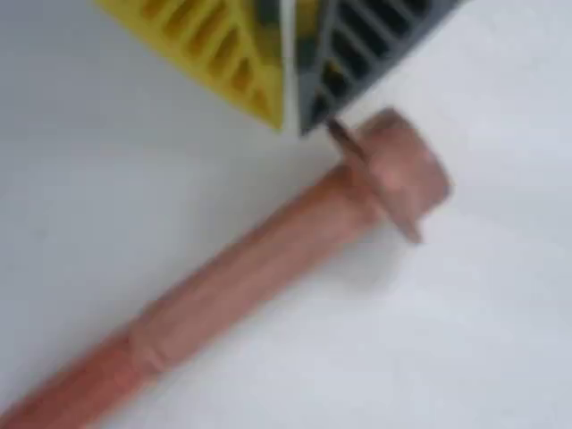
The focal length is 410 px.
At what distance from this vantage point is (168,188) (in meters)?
0.15

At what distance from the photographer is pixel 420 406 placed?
14.4cm

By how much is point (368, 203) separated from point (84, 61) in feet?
0.37

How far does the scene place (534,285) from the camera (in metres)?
0.14

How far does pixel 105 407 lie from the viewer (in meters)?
0.13

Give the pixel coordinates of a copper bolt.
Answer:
(268, 246)

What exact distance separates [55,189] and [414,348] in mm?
140

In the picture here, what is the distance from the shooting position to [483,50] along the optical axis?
146 mm

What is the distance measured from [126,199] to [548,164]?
0.496ft

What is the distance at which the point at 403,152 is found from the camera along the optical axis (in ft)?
0.36

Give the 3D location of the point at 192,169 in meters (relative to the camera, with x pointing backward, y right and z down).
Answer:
(-0.147, -0.030, -0.014)

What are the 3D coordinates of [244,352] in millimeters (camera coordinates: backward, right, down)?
(-146, -11, 51)

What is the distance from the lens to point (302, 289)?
14.6cm

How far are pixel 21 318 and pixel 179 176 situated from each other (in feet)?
0.25

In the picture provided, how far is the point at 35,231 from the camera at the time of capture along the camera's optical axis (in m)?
0.15
